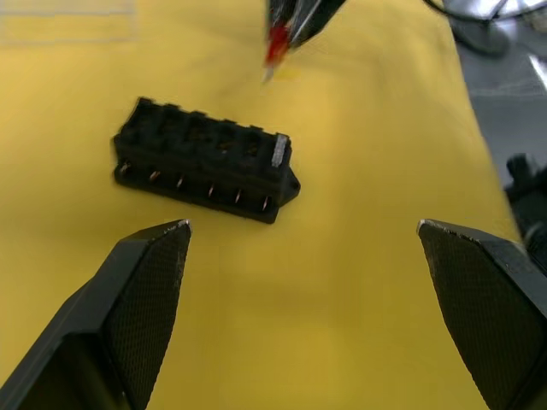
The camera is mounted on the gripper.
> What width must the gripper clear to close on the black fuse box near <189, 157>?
45 mm.
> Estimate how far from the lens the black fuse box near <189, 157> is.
165 mm.
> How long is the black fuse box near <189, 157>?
101 mm.
